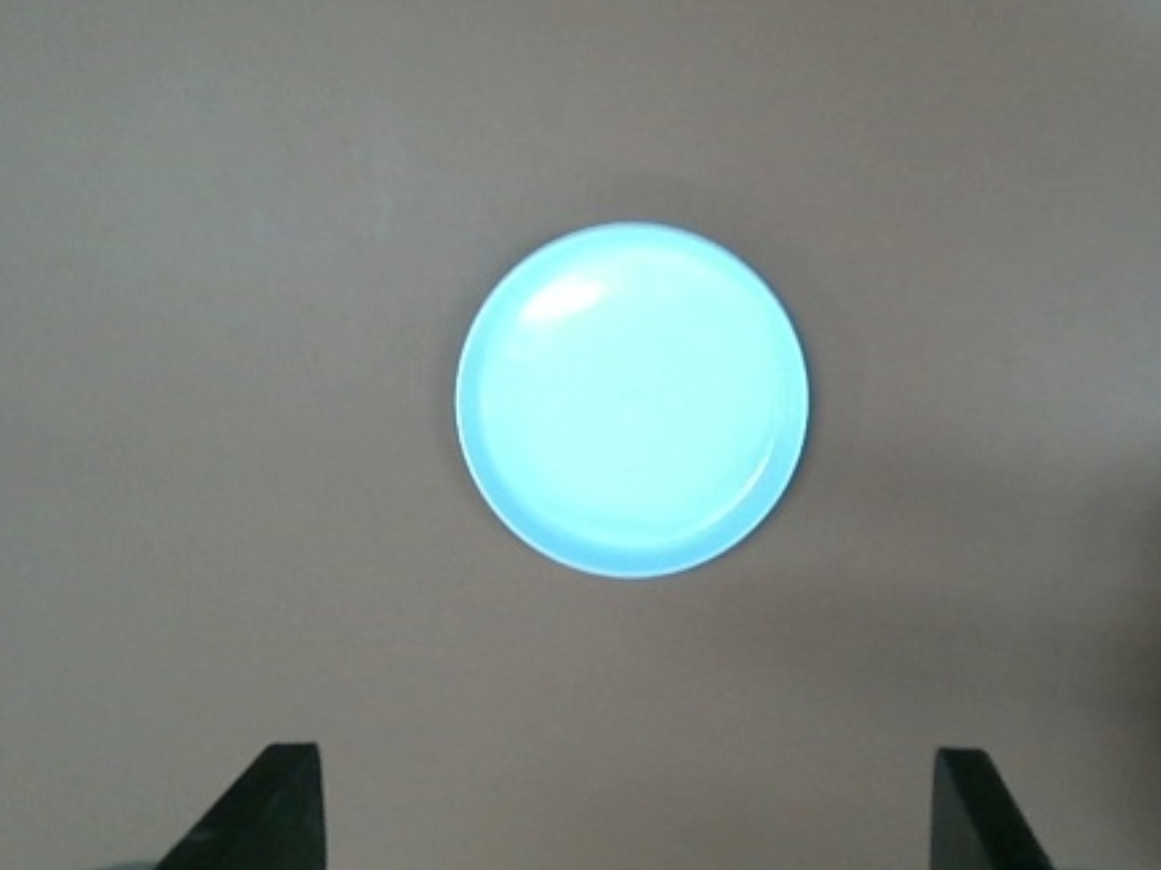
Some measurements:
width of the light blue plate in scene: 18.6 cm
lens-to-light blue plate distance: 56.0 cm
